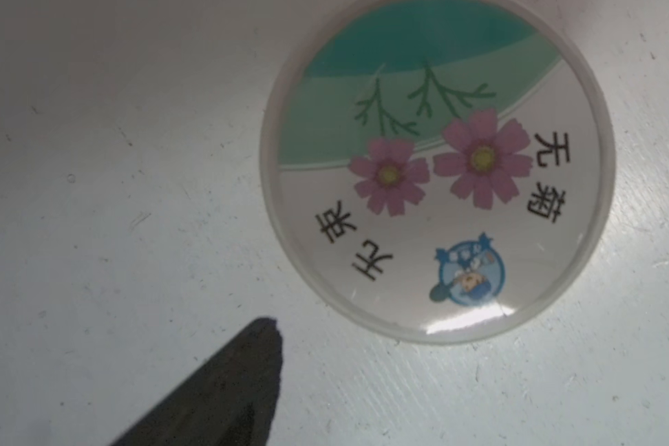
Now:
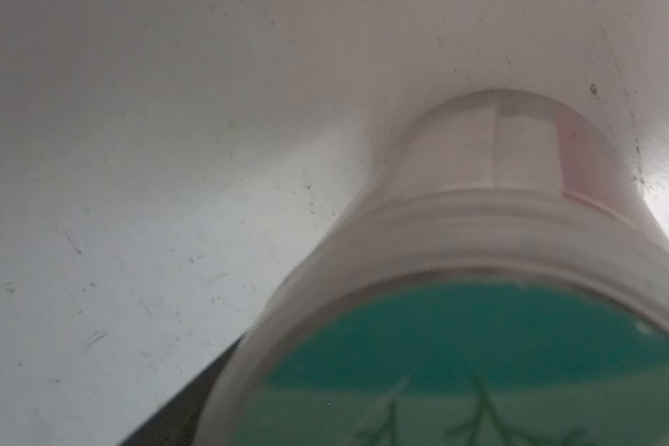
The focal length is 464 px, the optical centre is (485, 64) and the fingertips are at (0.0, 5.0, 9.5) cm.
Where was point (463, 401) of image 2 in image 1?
[417, 74]
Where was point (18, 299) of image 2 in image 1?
[78, 188]
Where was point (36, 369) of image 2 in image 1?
[89, 249]
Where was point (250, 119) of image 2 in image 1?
[270, 26]
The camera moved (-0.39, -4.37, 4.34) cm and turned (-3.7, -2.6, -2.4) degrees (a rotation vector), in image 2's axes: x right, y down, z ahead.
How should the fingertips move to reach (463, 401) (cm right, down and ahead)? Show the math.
In image 1: (417, 74)
Lens distortion: small
With the camera's turn undone = (417, 74) rotated by (3.7, 2.6, 2.4) degrees = (439, 42)
Parallax in y = 42 - 401 = -359 px
Pixels from centre = 42 - 64 = -22 px
Depth = (focal length × move down - pixels from centre × move ahead) / parallax = (464 × (-4.37) - (-22) × 4.34) / (-359) = (-2027.68 - (-95.48)) / (-359) = -1932.2 / (-359) = 5.4 cm
Right of the camera ≈ -0.3 cm
Down from the camera ≈ 3.7 cm
From the fingertips = (right, down, depth) - fingertips = (-0.3, 3.7, 5.4) - (0.0, 5.0, 9.5) = (-0.3, -1.3, -4.1) cm
Would closing now pinch that exact spot? no
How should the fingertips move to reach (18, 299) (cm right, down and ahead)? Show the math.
In image 1: (78, 188)
Lens distortion: small
With the camera's turn undone = (78, 188) rotated by (3.7, 2.6, 2.4) degrees = (115, 137)
Parallax in y = 137 - 299 = -162 px
Pixels from centre = 137 - 64 = 73 px
Depth = (focal length × move down - pixels from centre × move ahead) / parallax = (464 × (-4.37) - 73 × 4.34) / (-162) = (-2027.68 - 316.82) / (-162) = -2344.5 / (-162) = 14.5 cm
Right of the camera ≈ -14.7 cm
Down from the camera ≈ 6.8 cm
From the fingertips = (right, down, depth) - fingertips = (-14.7, 6.8, 14.5) - (0.0, 5.0, 9.5) = (-14.7, 1.8, 5.0) cm
Would closing now pinch that exact spot? no
